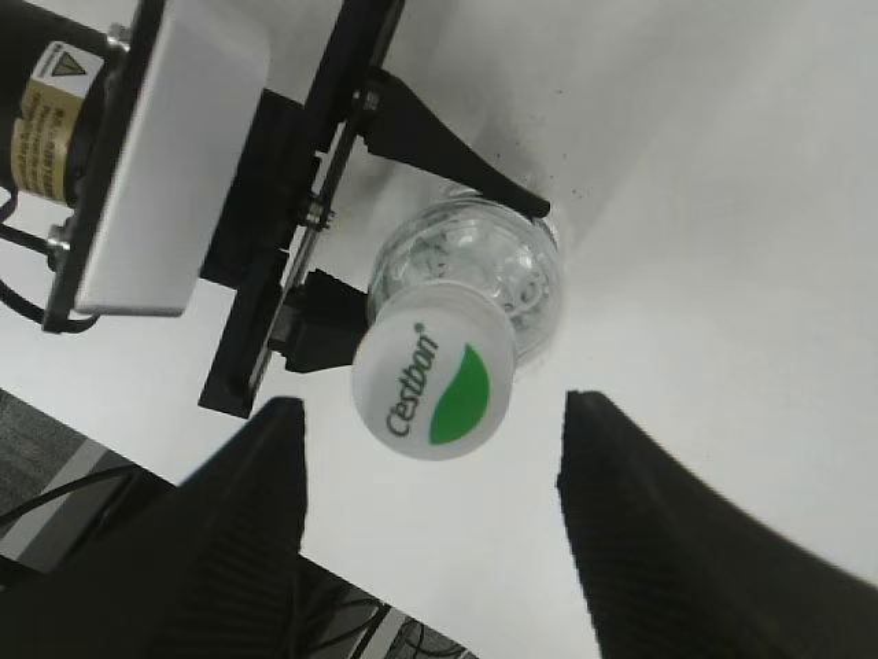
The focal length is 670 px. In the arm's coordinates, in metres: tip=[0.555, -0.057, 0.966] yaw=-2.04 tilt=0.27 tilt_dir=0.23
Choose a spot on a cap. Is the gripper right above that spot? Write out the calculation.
Cap: at (435, 389)
Where the gripper would land: (443, 425)
Error right in the picture ≈ -0.001 m
Error up in the picture ≈ 0.007 m
Picture right, in the arm's axes = (cos(yaw), sin(yaw)) = (cos(-2.04), sin(-2.04)) = (-0.452, -0.892)
Picture up, in the arm's axes = (-sin(yaw), cos(yaw)) = (0.892, -0.452)
Move = error right · picture right + error up · picture up = -0.001 · (-0.452, -0.892) + 0.007 · (0.892, -0.452) = (0.007, -0.002) m
Target = tip + move = (0.555, -0.057) + (0.007, -0.002) = (0.562, -0.059) m
Distance to move = √(0.007² + (-0.002)²) = 0.007 m
Lined up (within 0.02 m)? 0.007 < 0.02, so yes
